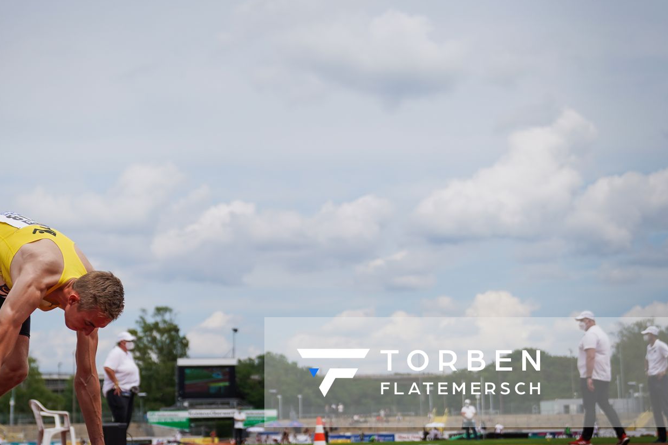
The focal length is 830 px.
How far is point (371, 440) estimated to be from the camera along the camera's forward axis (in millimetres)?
32117

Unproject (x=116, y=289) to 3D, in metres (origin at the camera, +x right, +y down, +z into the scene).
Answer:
(-1.43, 0.44, 5.40)

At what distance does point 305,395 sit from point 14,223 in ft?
90.5

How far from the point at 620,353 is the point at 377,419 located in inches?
339

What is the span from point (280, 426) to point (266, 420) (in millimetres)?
9355

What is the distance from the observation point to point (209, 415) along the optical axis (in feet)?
146

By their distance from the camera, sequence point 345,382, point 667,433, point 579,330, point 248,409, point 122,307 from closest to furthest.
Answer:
point 122,307 < point 667,433 < point 579,330 < point 345,382 < point 248,409

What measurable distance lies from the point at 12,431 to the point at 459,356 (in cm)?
3404

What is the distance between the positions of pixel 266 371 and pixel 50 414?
18.8 metres

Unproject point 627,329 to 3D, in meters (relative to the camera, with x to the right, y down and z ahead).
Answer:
(7.50, 2.76, 22.09)

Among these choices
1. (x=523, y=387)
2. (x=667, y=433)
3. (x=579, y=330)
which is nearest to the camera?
(x=667, y=433)

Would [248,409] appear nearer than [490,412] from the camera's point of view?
No

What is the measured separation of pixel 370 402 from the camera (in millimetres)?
28030

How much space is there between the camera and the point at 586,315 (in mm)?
14286

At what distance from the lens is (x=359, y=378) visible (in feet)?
95.2

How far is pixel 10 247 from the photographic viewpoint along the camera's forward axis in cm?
553

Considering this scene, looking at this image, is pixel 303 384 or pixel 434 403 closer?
pixel 434 403

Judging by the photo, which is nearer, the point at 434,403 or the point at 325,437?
the point at 325,437

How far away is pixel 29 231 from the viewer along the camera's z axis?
5.68 metres

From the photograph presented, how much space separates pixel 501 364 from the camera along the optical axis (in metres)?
25.4

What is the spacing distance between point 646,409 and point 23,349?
18.8 metres

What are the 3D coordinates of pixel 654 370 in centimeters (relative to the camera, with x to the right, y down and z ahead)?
(630, 294, 1703)

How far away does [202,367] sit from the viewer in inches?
1789
